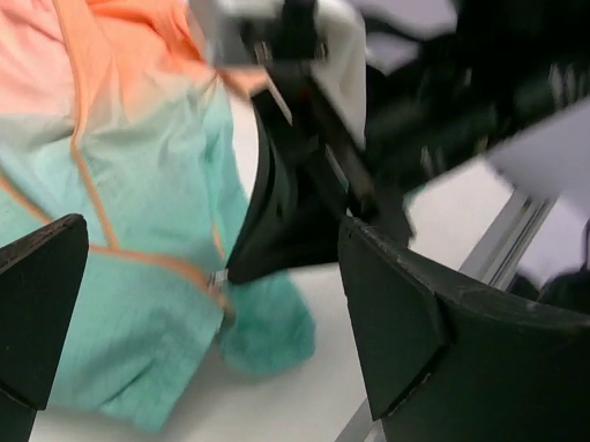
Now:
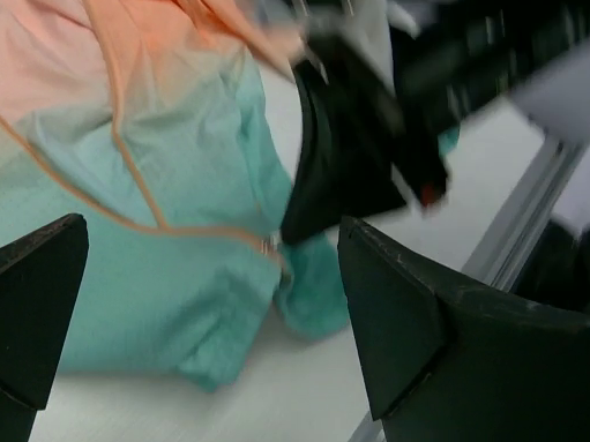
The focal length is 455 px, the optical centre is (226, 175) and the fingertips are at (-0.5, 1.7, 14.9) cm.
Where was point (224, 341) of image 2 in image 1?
[153, 385]
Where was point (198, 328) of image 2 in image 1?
[126, 366]
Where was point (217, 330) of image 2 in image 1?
[148, 371]
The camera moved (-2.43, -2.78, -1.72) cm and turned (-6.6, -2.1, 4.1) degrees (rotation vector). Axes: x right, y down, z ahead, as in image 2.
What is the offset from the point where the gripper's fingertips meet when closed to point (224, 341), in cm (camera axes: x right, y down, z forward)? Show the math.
Same point in image 1: (153, 385)
Lens distortion: small
With the camera's turn undone = (153, 385) rotated by (6.6, 2.1, -4.1) degrees = (185, 327)
Disparity in x = 185 - 224 = -39 px
Pixels from centre = 185 - 226 = -41 px
Depth = (focal length * move right - pixels from centre * move ahead) / disparity = (455 * (-2.43) - (-41) * (-1.72)) / (-39) = (-1105.65 - 70.52) / (-39) = -1176.17 / (-39) = 30.2 cm
Right of the camera = (x - centre x) * depth / focal length = (224 - 226) * 30.2 / 455 = -0.1 cm
Down from the camera = (y - centre y) * depth / focal length = (341 - 175) * 30.2 / 455 = 11.0 cm
From the fingertips = (right, down, depth) - fingertips = (-0.1, 11.0, 30.2) - (-0.5, 1.7, 14.9) = (0.4, 9.3, 15.3) cm
Between the fingers? no
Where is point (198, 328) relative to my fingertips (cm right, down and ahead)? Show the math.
Same point in image 1: (126, 366)
Lens distortion: small
With the camera's turn undone = (126, 366) rotated by (6.6, 2.1, -4.1) degrees = (158, 312)
Disparity in x = 158 - 198 = -40 px
Pixels from centre = 158 - 226 = -68 px
Depth = (focal length * move right - pixels from centre * move ahead) / disparity = (455 * (-2.43) - (-68) * (-1.72)) / (-40) = (-1105.65 - 116.96) / (-40) = -1222.61 / (-40) = 30.6 cm
Right of the camera = (x - centre x) * depth / focal length = (198 - 226) * 30.6 / 455 = -1.9 cm
Down from the camera = (y - centre y) * depth / focal length = (328 - 175) * 30.6 / 455 = 10.3 cm
From the fingertips = (right, down, depth) - fingertips = (-1.9, 10.3, 30.6) - (-0.5, 1.7, 14.9) = (-1.4, 8.6, 15.7) cm
Between the fingers? no
